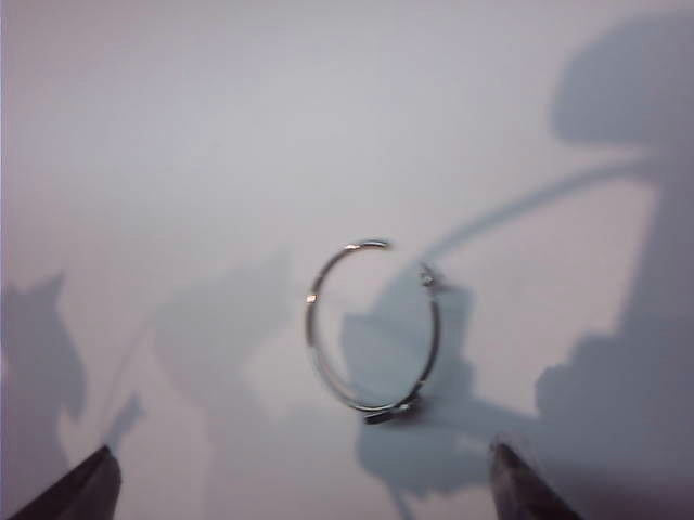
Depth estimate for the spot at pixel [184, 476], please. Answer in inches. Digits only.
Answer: 9.1
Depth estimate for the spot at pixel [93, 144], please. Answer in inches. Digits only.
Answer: 10.8
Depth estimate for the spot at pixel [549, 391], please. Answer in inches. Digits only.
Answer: 5.2
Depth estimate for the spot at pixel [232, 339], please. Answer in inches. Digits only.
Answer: 8.2
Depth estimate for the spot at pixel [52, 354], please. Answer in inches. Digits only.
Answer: 12.2
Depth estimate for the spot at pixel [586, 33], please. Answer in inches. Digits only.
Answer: 5.0
